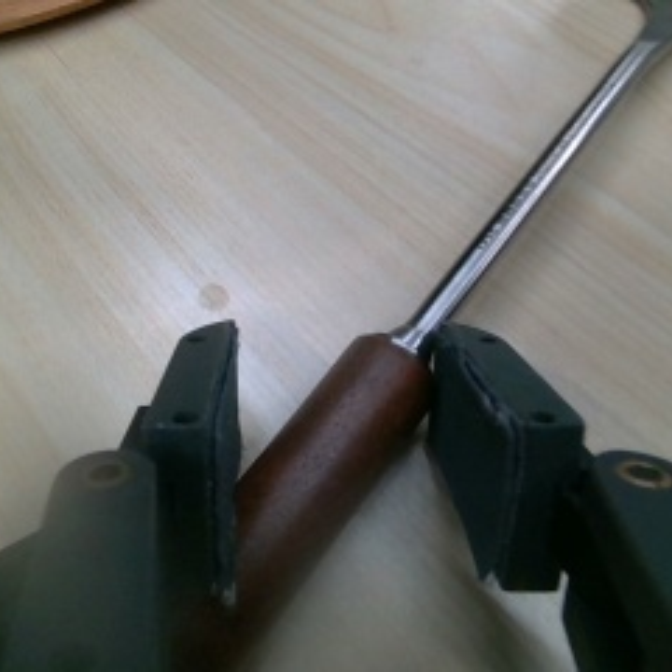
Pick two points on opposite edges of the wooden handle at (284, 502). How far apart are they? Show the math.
True span ≈ 1.4 cm
Endpoints: (247, 474), (332, 539)
Span in the image = √((332 − 247)² + (539 − 474)²) = 107 px
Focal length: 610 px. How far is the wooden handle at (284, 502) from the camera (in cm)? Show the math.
Depth = focal length × true span / span in the image = 610 × 1.4 / 107 = 8.0 cm
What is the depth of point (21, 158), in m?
0.151
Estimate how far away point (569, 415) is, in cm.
6.9
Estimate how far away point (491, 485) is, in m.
0.074
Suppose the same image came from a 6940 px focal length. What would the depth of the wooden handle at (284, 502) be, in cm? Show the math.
Depth = focal length × true span / span in the image = 6940 × 1.4 / 107 = 90.8 cm
